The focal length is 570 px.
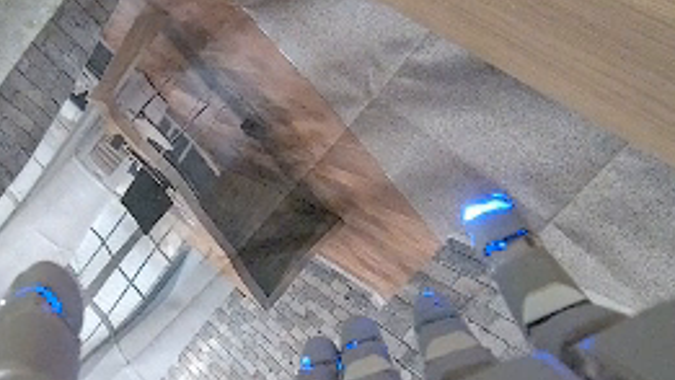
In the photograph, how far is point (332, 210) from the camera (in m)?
0.624

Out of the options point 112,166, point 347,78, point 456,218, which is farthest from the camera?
point 112,166

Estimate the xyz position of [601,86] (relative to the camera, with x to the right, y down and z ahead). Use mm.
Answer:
(185, -66, 480)

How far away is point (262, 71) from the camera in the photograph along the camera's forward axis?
2.359ft

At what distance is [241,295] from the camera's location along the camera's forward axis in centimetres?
62.6

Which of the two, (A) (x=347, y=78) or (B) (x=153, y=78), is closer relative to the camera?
(A) (x=347, y=78)

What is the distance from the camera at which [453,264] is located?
1.837 ft

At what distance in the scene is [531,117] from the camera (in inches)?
22.79

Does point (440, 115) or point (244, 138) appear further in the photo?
point (244, 138)

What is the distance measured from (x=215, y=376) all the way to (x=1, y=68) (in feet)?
2.213

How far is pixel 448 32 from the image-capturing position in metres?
0.602

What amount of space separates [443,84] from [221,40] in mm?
298

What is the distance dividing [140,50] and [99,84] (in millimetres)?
84

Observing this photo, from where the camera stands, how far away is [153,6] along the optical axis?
2.772 ft

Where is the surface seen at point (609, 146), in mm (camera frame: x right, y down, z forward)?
(218, -30, 545)

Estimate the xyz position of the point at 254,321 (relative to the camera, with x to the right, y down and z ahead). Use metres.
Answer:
(-0.093, 0.133, 0.611)

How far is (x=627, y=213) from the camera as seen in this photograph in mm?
523

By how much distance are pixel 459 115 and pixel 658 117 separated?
183 millimetres

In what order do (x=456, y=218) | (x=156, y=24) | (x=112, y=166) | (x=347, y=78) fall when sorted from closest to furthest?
1. (x=456, y=218)
2. (x=347, y=78)
3. (x=112, y=166)
4. (x=156, y=24)

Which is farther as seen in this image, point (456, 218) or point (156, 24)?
point (156, 24)

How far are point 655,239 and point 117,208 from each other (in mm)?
594

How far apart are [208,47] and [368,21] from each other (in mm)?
215

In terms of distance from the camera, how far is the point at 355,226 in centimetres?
60.7
